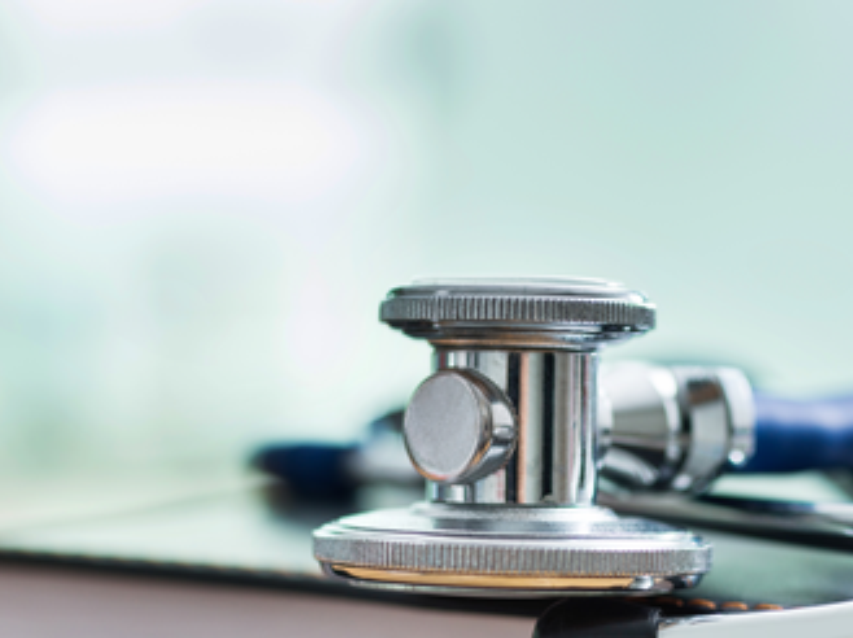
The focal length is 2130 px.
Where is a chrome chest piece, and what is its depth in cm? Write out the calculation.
Pixel: (540, 449)
Edges: (312, 543), (732, 372)
Apparent size = sqrt((732 - 312)^2 + (543 - 372)^2) = 453 px
Physical size ≈ 5.0 cm
Depth = focal length * physical size / apparent size = 2130 * 5.0 / 453 = 23.5 cm
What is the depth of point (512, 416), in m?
0.23
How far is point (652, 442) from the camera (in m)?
0.26
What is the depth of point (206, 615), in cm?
27.1
